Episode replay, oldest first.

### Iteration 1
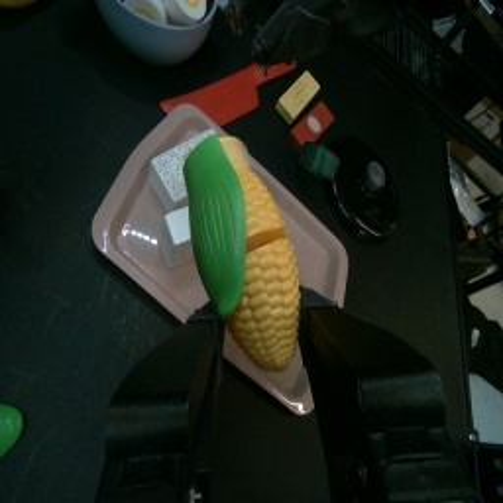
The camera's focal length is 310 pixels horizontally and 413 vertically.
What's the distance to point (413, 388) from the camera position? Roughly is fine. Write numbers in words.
Seven centimetres


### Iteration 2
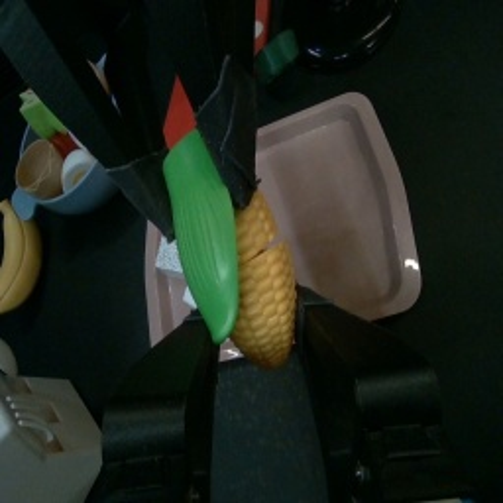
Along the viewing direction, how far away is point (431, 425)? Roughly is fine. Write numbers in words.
Seven centimetres

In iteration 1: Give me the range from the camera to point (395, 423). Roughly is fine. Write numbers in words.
Seven centimetres

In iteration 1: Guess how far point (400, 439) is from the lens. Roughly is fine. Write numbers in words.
Seven centimetres

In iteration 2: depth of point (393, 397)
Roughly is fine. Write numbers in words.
Seven centimetres

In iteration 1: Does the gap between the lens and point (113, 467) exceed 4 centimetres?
Yes

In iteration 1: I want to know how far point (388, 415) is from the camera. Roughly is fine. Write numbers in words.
Seven centimetres

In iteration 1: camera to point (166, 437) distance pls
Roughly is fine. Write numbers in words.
Seven centimetres

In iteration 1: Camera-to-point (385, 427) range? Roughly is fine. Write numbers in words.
Seven centimetres

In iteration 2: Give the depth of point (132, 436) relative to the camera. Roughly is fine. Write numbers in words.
Seven centimetres

